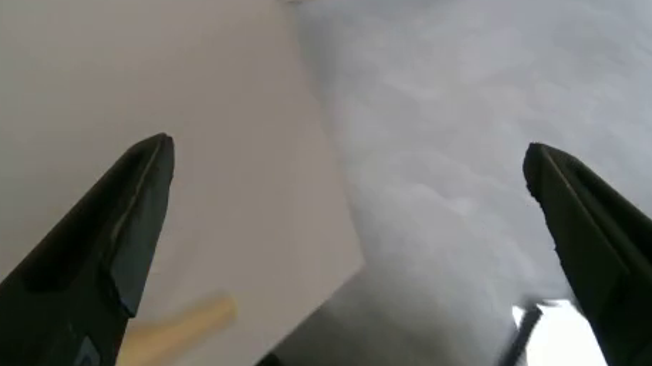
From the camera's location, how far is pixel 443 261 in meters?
0.696

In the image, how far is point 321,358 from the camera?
74.5 centimetres

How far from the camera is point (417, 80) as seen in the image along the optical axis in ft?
2.211

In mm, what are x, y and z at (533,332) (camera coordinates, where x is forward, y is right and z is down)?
(678, 296, 214)

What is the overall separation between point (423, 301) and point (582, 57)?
406 millimetres

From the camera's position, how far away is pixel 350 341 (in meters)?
0.733

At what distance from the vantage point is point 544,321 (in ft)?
2.205

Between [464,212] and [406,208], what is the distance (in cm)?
8.4

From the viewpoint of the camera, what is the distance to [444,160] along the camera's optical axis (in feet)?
2.250

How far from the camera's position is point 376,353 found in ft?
2.385

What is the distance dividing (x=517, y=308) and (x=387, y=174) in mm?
267

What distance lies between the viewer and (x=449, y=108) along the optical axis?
0.669m

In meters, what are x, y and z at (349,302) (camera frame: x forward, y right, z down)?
(0.724, 0.035, 0.183)

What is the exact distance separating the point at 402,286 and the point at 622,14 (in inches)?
18.75

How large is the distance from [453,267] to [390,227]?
0.108 meters

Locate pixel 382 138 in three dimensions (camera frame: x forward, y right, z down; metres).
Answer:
(0.692, 0.083, -0.066)

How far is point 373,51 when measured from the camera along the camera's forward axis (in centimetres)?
69.0

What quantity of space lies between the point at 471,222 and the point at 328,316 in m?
0.264
